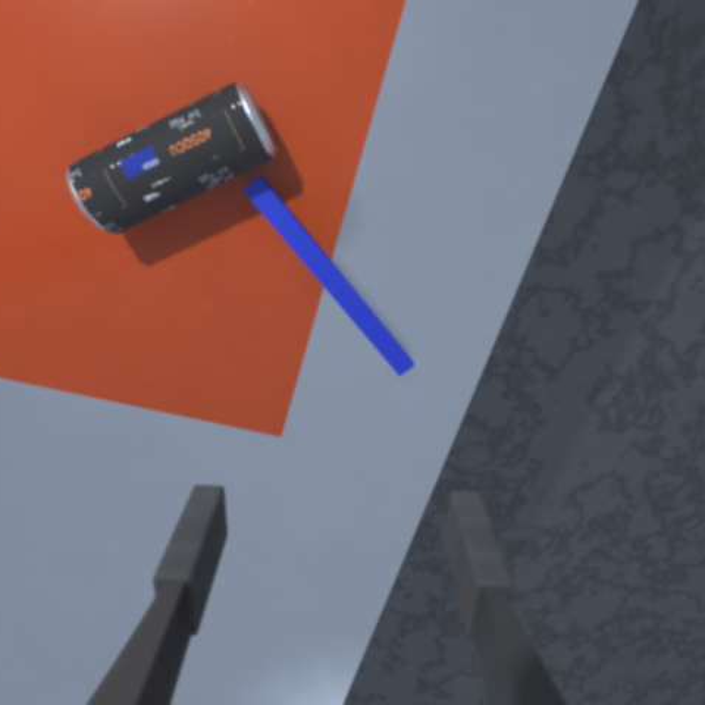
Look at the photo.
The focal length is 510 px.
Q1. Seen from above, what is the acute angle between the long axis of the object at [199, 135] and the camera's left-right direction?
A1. Approximately 24°.

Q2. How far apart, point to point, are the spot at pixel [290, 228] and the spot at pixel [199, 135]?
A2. Approximately 9 cm.

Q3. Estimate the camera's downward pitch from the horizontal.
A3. Approximately 67°.

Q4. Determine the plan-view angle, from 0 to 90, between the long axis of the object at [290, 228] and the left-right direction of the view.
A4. Approximately 52°.

